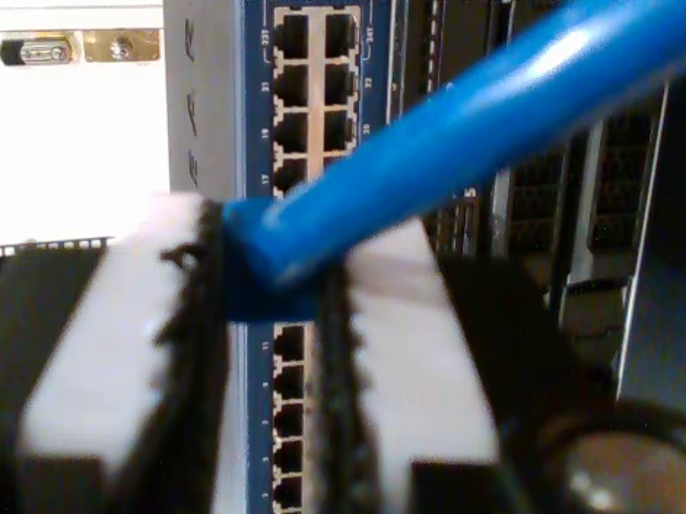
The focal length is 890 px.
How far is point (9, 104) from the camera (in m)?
2.55
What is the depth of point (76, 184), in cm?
261.0
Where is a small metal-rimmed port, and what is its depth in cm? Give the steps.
Pixel: (292, 29)
Endpoints: (291, 15), (291, 59)
Size in pixels = 59 − 15 = 44 px
True size ≈ 1.2 cm
Distance from the camera = focal length × true size ÷ size in pixels = 890 × 1.2 ÷ 44 = 24.3 cm
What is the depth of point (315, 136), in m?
0.27
